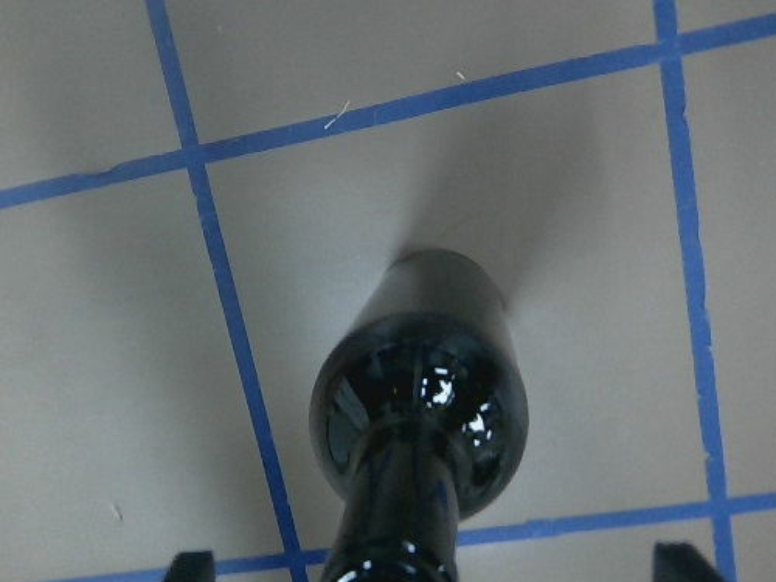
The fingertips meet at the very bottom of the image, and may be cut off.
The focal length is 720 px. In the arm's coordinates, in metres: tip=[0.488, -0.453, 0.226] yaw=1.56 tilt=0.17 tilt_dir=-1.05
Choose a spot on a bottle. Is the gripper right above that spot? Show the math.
Bottle: pixel (419, 405)
Where the gripper would land: (430, 563)
Error right in the picture ~ -0.007 m
Error up in the picture ~ 0.019 m
Picture right, in the arm's axes = (cos(yaw), sin(yaw)) = (cos(1.56), sin(1.56)) = (0.011, 1.000)
Picture up, in the arm's axes = (-sin(yaw), cos(yaw)) = (-1.000, 0.011)
Move = error right * picture right + error up * picture up = -0.007 * (0.011, 1.000) + 0.019 * (-1.000, 0.011) = (-0.019, -0.007) m
Goal = tip + move = (0.488, -0.453) + (-0.019, -0.007) = (0.469, -0.460) m
Length of the move = sqrt((-0.019)**2 + (-0.007)**2) = 0.02025 m
Lined up (within 0.02 m)? 0.02025 >= 0.02, so no
